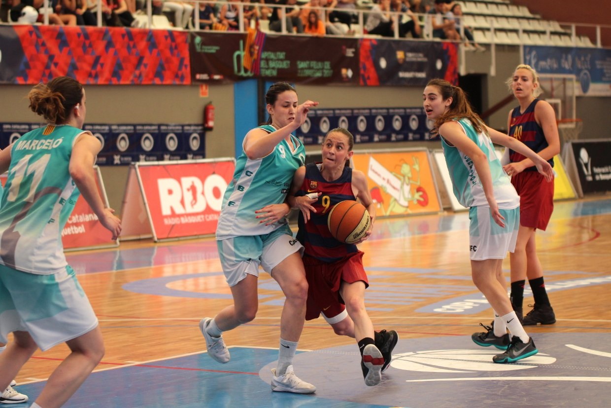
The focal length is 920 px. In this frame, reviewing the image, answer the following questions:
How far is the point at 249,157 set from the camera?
5633 millimetres

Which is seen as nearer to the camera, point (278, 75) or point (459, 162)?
point (459, 162)

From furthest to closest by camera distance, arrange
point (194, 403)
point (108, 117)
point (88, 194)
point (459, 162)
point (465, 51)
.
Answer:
point (465, 51), point (108, 117), point (459, 162), point (194, 403), point (88, 194)

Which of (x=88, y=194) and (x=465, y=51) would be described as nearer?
(x=88, y=194)

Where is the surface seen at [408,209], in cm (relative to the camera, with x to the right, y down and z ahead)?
(210, 11, 1883)

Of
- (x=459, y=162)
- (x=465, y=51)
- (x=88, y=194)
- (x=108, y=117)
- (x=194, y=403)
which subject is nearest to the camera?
(x=88, y=194)

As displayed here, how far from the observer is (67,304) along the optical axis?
4320 mm

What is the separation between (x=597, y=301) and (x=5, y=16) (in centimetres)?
1221

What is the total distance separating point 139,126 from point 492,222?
1278 cm

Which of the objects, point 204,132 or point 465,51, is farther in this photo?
point 465,51

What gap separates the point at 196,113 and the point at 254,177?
44.5ft

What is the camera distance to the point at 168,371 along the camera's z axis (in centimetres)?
621

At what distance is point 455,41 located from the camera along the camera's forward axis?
76.6 ft

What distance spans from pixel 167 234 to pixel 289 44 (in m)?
6.42

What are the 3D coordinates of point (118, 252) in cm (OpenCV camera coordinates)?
(-283, 74, 1398)

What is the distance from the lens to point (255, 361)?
21.2 ft

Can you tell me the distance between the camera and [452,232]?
15570 millimetres

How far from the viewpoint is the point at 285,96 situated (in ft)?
18.8

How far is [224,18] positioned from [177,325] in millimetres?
12273

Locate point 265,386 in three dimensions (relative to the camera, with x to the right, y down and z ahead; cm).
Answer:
(-25, 113, 573)

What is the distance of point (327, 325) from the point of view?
7.94 meters

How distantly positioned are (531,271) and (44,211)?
455 centimetres

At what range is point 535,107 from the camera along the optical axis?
765cm
